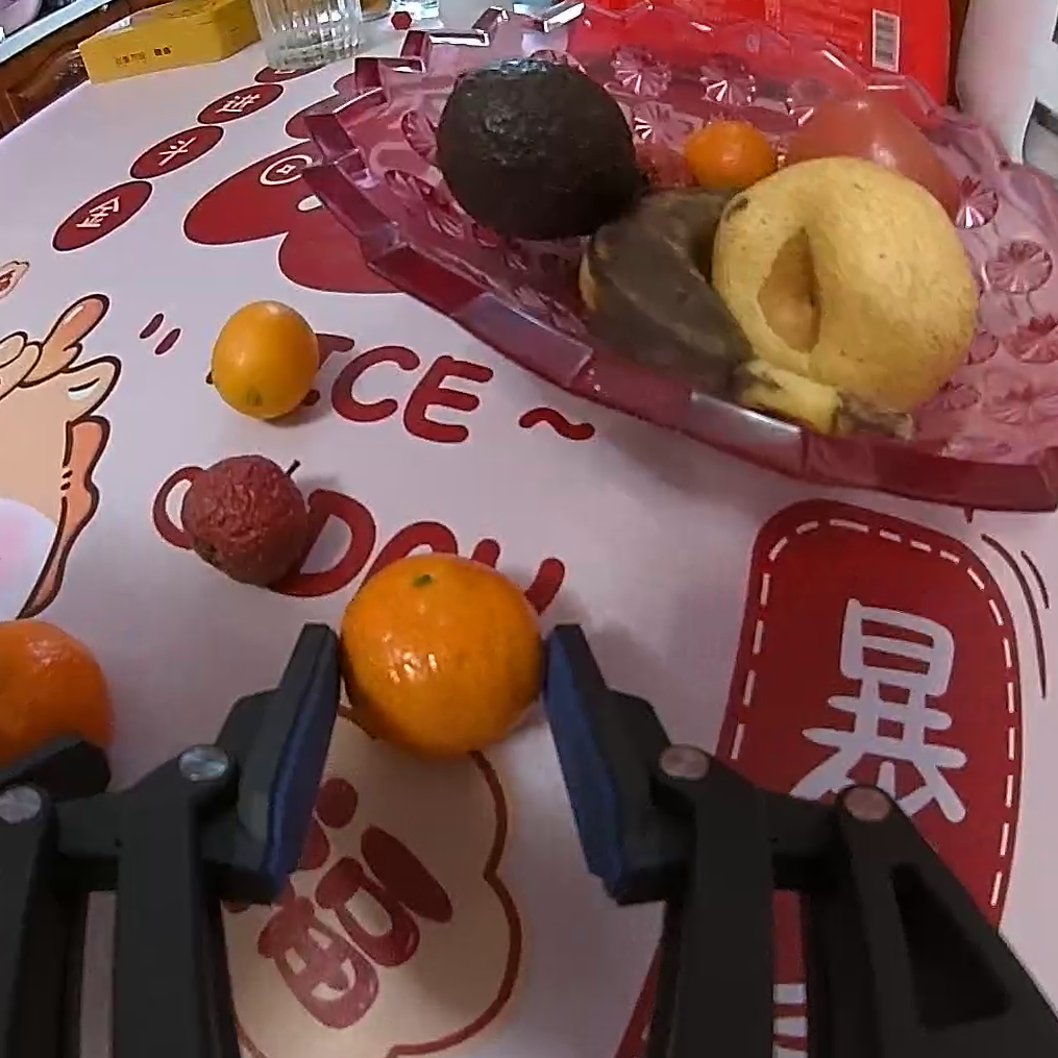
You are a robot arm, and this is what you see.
Which side of the small orange near (264,361) do I nudge, right or left, so it ends up closer to the middle of the image? -> left
To push the dark avocado closer to the tiny orange fruit near (729,153), which way in the camera image should the gripper shove it, left or right? -> right
If a cover slid in from the right edge of the image, would the dark avocado be hidden after or before the red fruit near (868,144)? -> after
If the yellow apple is pushed straight away from the brown fruit near (656,289), which way does the yellow apple slide in the image, right or left? -> right
Rotate the picture 90 degrees clockwise: which edge, bottom or top, is the yellow apple now closer to? -> bottom
If a sensor reports each object's distance from the lens in meters, which reading would be higher, the small orange near (264,361) or the yellow apple? -> the small orange
